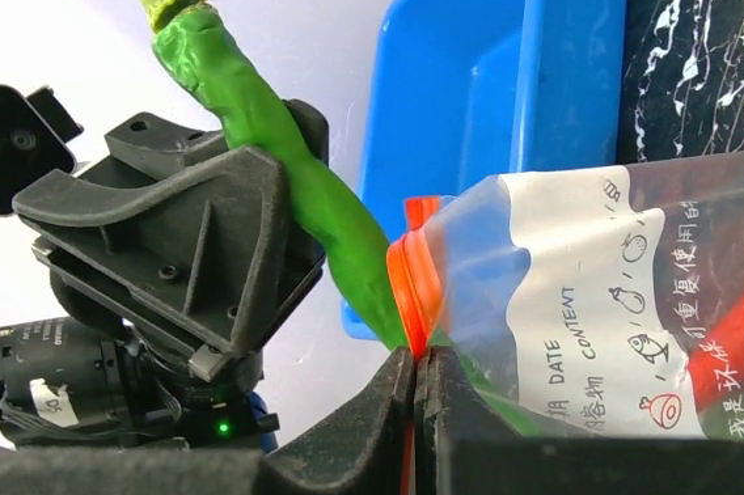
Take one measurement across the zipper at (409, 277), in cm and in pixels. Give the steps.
True size ≈ 1.3 cm
Edge pixels: (390, 278), (439, 276)
Size in the image = √((439 - 390)² + (278 - 276)²) = 49 px
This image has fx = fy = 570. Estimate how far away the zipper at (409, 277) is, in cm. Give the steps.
Distance = focal length · true size / size in the image = 570 · 1.3 / 49 = 15.1 cm
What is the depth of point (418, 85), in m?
0.673
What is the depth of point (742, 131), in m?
0.388
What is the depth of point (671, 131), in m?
0.440
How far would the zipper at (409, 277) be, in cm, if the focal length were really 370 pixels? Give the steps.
Distance = focal length · true size / size in the image = 370 · 1.3 / 49 = 9.8 cm
